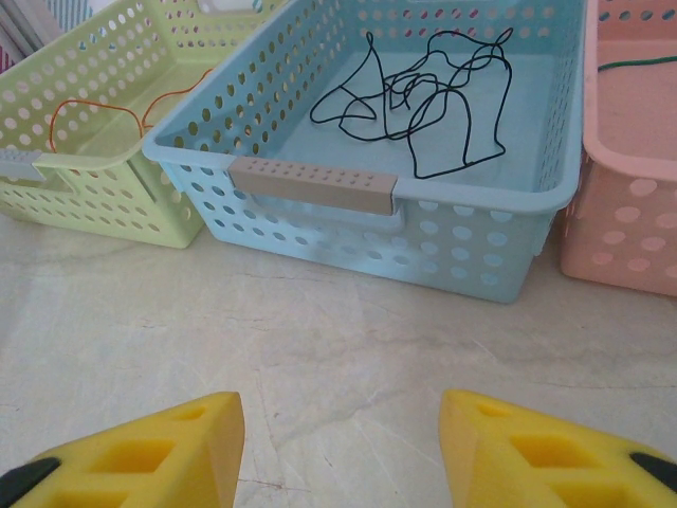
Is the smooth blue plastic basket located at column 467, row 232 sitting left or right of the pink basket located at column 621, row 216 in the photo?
left
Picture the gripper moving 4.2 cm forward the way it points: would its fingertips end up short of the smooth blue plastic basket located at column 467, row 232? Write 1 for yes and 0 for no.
1
